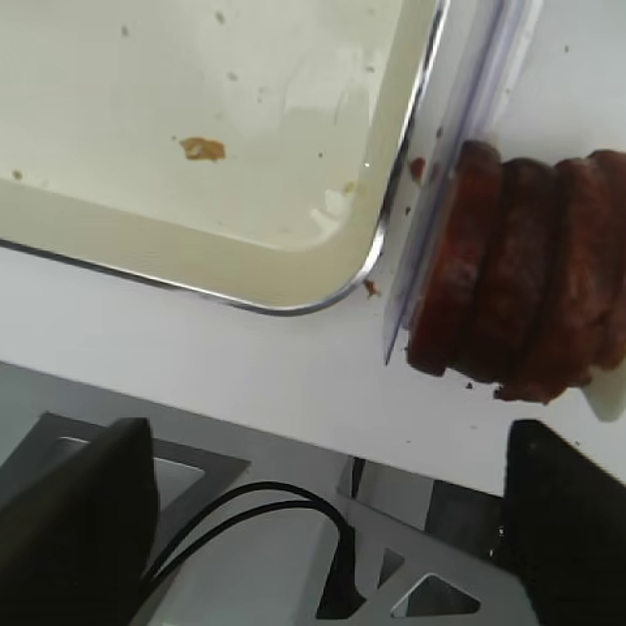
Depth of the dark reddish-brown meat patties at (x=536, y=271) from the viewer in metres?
0.137 m, roughly.
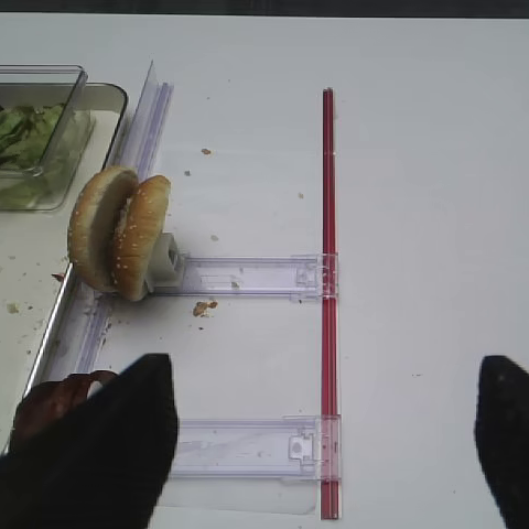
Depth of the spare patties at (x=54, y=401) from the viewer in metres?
0.291 m, roughly.
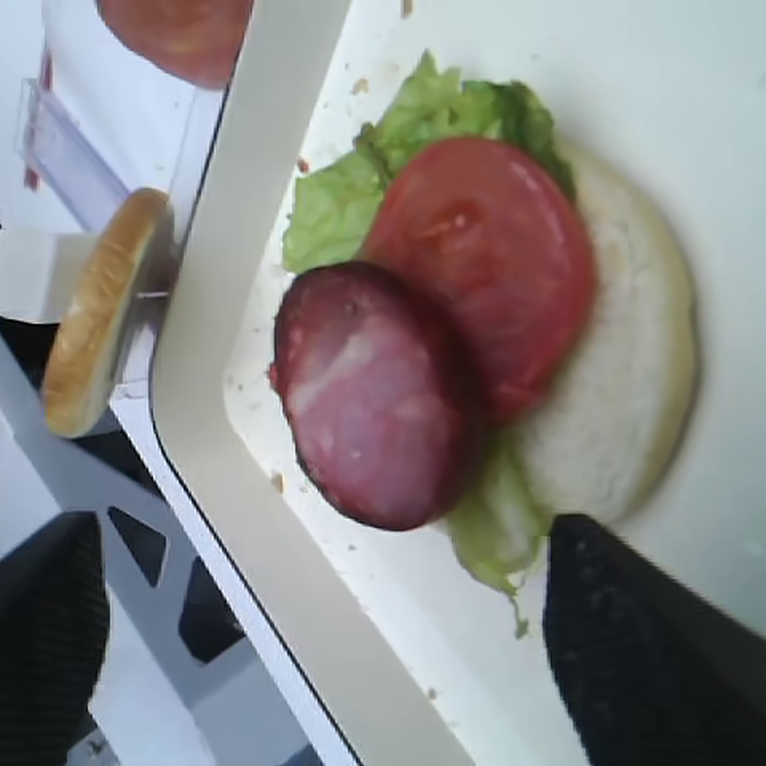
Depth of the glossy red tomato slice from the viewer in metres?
0.149 m, roughly.
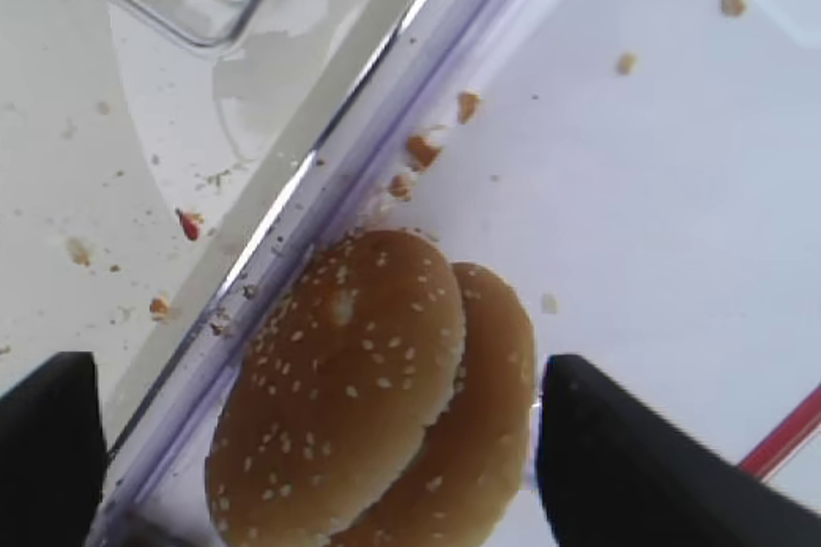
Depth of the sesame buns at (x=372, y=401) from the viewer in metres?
0.160 m, roughly.
